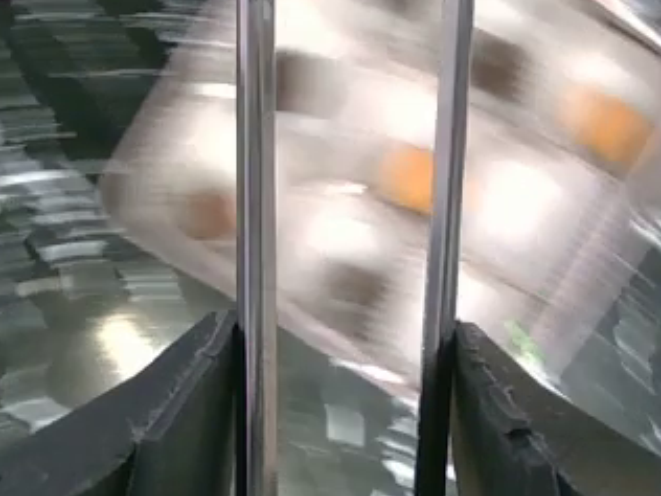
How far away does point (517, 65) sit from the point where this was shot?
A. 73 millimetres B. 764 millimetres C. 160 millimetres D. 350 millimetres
D. 350 millimetres
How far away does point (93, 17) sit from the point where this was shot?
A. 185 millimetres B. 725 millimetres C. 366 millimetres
C. 366 millimetres
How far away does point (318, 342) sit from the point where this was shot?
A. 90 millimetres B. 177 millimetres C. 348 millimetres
C. 348 millimetres
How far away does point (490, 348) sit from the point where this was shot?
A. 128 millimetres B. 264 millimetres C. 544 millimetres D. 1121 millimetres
A. 128 millimetres
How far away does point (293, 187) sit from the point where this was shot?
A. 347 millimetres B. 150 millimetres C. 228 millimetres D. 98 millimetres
A. 347 millimetres
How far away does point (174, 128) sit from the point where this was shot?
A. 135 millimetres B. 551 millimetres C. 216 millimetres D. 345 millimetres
D. 345 millimetres
